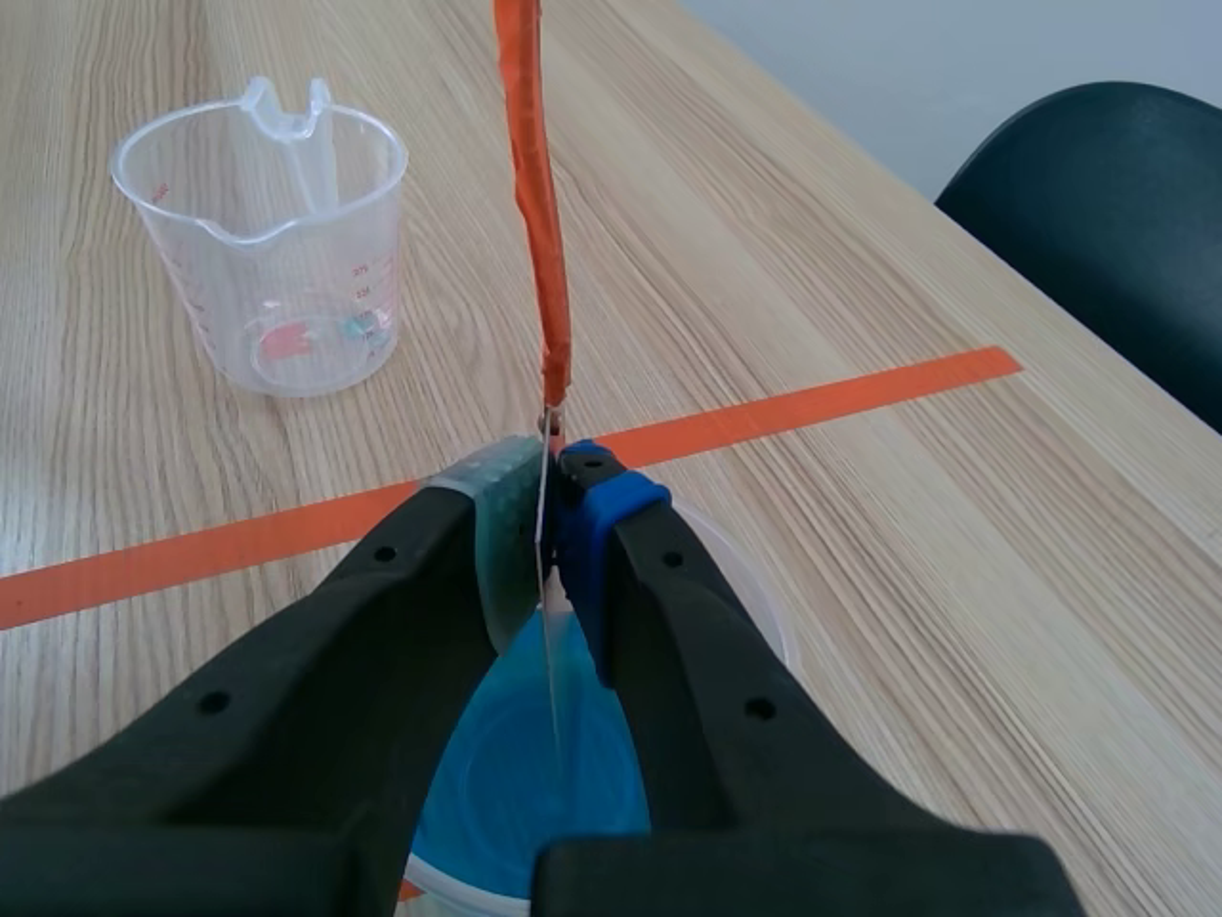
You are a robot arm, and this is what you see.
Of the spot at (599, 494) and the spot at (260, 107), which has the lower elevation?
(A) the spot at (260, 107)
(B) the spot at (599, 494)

(A)

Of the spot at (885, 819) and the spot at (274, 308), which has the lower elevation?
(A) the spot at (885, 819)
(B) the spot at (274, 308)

(B)

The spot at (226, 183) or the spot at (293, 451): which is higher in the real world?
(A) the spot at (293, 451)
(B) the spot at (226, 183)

(B)

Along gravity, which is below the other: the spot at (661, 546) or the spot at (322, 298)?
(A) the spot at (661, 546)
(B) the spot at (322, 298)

(B)

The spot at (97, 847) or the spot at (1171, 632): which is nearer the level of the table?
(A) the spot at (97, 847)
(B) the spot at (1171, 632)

(B)

